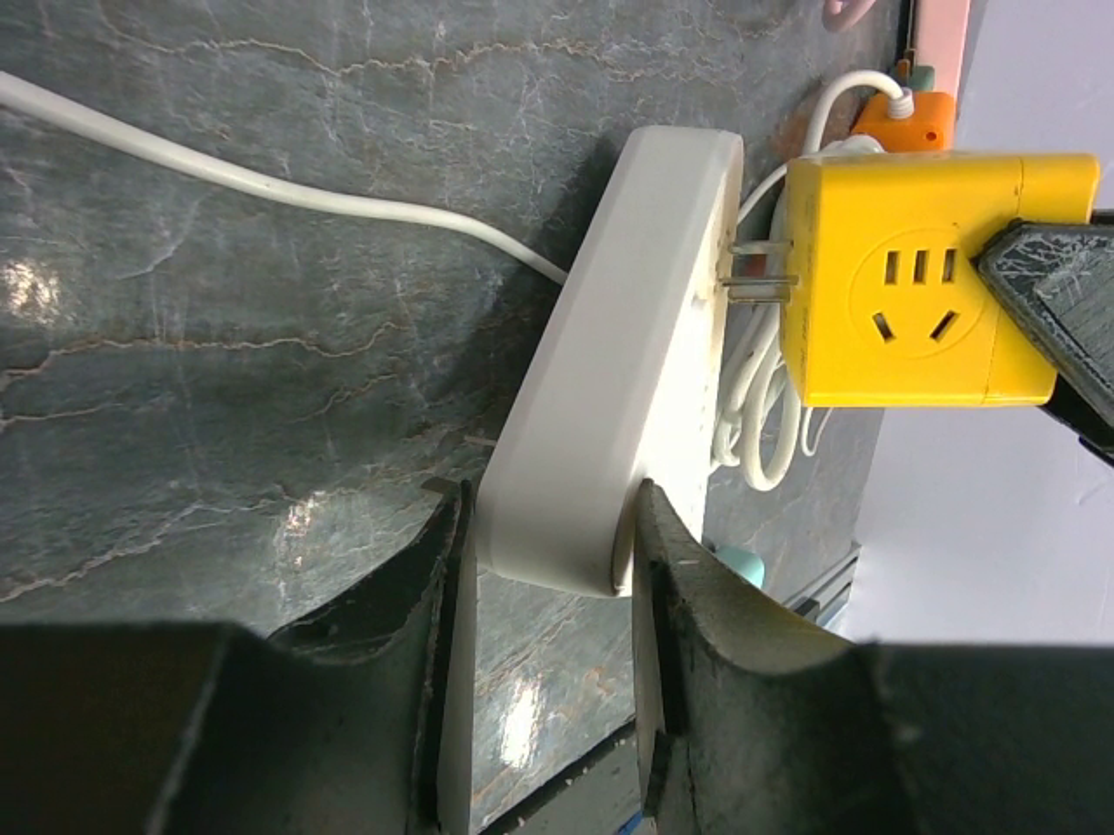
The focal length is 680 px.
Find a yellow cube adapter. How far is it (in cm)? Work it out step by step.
Location: (892, 320)
Endpoints: (940, 153), (940, 404)
Span in the image = 404 - 153 = 251 px
Real span ~ 5.9 cm
Depth = focal length * real span / span in the image = 680 * 5.9 / 251 = 16.0 cm
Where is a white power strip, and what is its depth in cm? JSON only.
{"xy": [613, 413], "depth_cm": 14.3}
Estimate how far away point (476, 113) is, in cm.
15.6
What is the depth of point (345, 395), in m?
0.144
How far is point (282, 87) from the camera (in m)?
0.118
